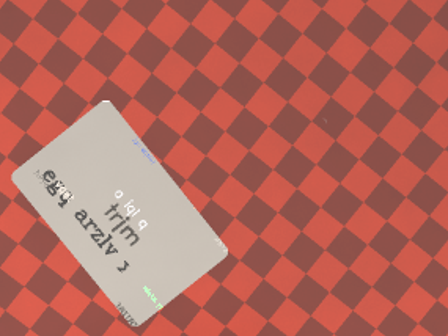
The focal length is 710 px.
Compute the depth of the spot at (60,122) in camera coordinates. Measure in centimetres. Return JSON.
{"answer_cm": 30.2}

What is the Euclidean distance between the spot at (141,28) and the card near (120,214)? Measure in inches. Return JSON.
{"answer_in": 3.1}

